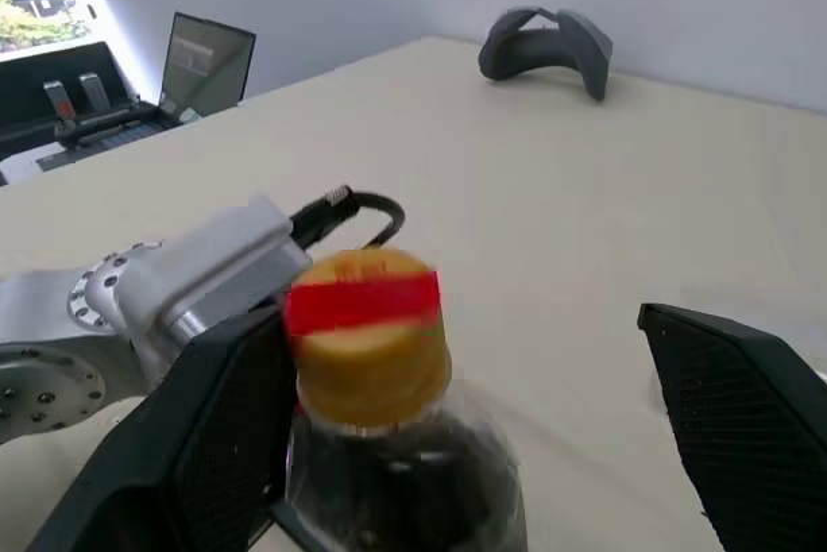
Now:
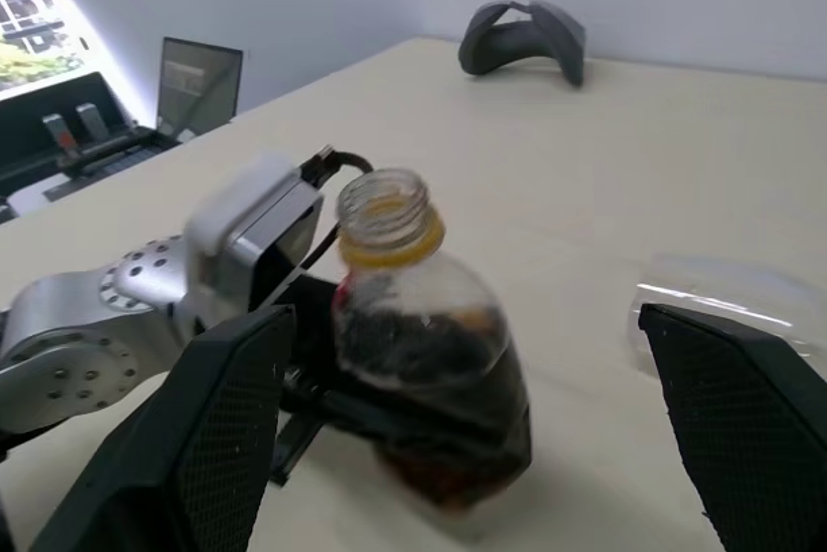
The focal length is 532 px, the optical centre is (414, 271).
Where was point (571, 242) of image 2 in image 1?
[586, 266]
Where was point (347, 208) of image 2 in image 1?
moved
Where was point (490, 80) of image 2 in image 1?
[509, 86]
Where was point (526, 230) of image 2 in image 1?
[539, 249]
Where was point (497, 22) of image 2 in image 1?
[522, 27]
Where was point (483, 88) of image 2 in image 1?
[502, 94]
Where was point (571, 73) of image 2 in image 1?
[593, 86]
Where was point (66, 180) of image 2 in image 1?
[61, 149]
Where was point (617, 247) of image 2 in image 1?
[634, 276]
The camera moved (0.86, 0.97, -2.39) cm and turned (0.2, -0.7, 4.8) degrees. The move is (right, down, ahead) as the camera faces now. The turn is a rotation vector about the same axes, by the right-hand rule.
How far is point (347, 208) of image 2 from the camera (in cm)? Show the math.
Match in image 1: it moved, so can't triangulate
Depth ≈ 15.3 cm
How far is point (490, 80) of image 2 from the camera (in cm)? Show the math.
Match in image 1: (509, 86)
Lens distortion: small
Corrected for the turn = (509, 86) rotated by (-0.2, 0.7, -4.8) degrees = (500, 80)
Disparity in x = 500 - 490 = 10 px
Pixels from centre = 500 - 414 = 86 px
Depth = (focal length * move right - pixels from centre * move ahead) / disparity = (532 * 0.86 - 86 * (-2.39)) / 10 = (457.52 - (-205.54)) / 10 = 663.06 / 10 = 66.3 cm
